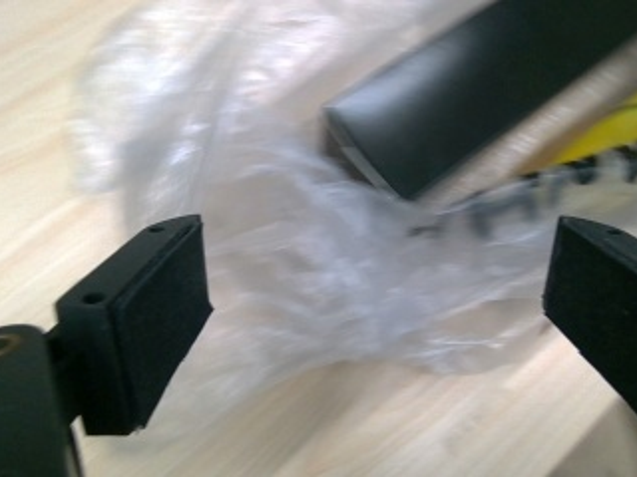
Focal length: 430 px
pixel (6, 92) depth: 0.218 metres
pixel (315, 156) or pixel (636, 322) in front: Pixel (636, 322)
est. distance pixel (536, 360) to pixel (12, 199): 0.251 metres
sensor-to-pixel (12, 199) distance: 0.206 metres
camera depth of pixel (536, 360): 0.192 metres
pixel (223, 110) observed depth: 0.219 metres
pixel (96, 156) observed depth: 0.212 metres
